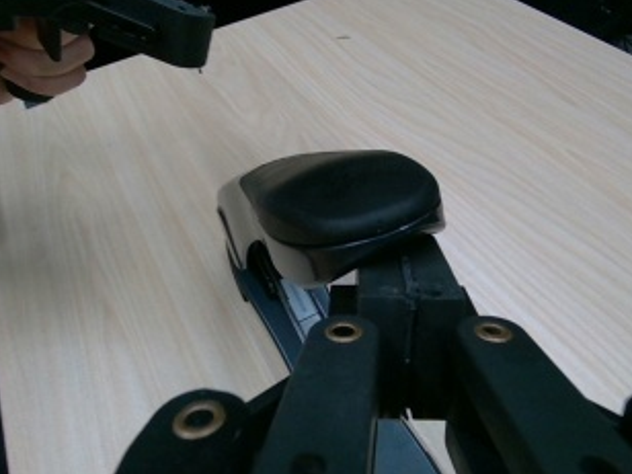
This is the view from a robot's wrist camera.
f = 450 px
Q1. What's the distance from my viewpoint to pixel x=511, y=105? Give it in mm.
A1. 395 mm.

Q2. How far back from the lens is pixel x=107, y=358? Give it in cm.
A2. 28.1 cm.

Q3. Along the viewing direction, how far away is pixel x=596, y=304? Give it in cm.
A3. 26.6 cm.

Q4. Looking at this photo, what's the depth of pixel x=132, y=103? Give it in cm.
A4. 44.8 cm.

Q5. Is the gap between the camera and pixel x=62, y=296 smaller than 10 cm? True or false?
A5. False.

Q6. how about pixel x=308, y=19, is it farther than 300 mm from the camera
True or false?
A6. True.

